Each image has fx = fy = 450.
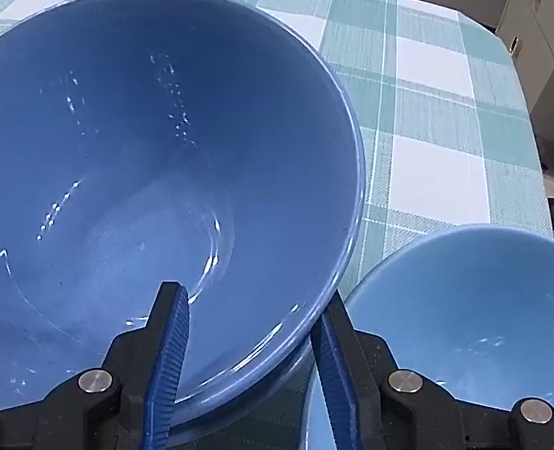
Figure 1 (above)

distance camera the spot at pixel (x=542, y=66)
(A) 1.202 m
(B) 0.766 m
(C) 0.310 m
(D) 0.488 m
B
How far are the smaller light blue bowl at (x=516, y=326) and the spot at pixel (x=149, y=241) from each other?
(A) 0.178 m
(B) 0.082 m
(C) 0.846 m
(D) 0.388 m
A
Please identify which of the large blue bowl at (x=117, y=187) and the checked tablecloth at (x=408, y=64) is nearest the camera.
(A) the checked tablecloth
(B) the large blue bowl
B
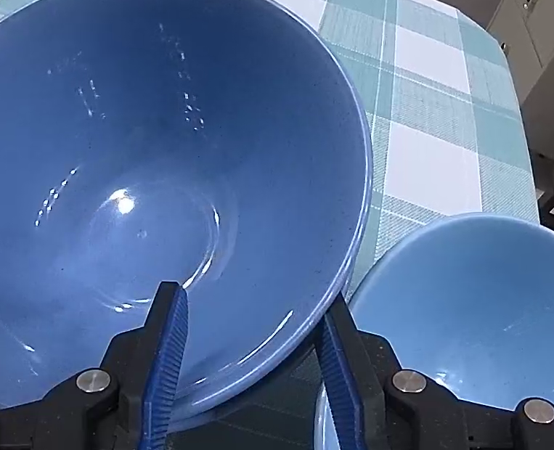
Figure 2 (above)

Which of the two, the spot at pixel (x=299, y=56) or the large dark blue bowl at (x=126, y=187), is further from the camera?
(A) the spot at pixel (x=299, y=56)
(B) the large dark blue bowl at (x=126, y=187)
B
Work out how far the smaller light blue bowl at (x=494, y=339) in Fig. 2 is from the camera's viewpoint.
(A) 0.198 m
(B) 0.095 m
A
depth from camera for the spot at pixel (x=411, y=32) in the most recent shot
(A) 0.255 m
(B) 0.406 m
B
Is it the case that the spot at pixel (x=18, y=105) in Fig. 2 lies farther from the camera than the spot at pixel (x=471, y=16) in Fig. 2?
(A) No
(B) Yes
A
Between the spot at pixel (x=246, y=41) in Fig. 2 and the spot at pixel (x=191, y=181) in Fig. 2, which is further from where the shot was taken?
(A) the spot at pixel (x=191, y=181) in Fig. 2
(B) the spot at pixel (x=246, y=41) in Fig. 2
A
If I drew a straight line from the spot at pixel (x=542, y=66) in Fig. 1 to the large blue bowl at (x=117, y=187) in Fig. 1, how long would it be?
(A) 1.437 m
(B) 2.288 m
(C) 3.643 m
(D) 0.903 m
D
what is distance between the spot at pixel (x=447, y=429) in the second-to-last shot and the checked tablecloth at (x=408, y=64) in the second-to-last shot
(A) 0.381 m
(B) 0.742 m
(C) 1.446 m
A
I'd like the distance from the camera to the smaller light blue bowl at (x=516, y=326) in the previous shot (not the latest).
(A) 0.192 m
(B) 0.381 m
A
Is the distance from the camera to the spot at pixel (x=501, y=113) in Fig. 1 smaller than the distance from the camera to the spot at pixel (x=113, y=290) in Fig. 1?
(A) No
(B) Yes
A
